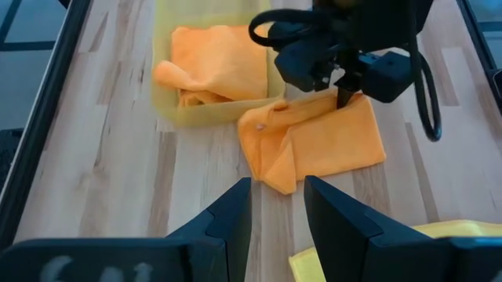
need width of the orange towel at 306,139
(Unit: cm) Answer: About 11.2 centimetres across.
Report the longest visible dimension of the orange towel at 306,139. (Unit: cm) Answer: I make the orange towel at 306,139 about 19.1 centimetres.
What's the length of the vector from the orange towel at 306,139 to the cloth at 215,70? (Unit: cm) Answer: Looks like 16.7 centimetres.
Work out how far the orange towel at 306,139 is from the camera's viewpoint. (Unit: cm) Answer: It's 35.5 centimetres away.
